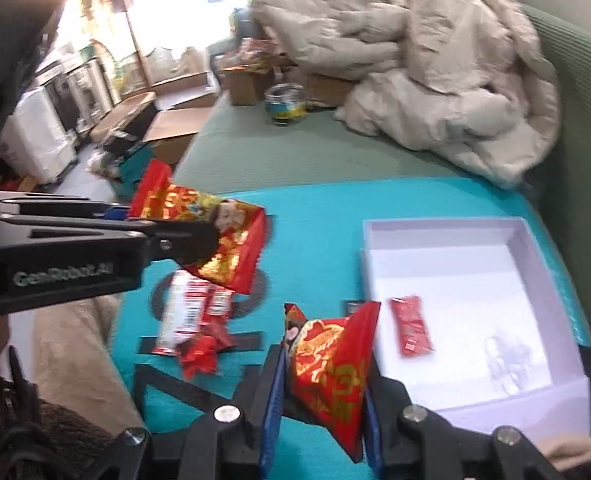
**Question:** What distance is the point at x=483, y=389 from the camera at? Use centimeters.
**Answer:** It's about 26.2 cm away.

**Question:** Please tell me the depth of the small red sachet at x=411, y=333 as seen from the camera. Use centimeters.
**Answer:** Close to 31.3 cm.

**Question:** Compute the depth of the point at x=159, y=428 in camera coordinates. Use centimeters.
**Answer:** The camera is 28.0 cm from the point at x=159, y=428.

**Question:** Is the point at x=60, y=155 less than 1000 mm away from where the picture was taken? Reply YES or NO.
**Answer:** NO

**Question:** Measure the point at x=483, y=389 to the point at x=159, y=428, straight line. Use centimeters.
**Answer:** Around 35.4 cm, point to point.

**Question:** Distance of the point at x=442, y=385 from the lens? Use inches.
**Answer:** 10.8 in, roughly.

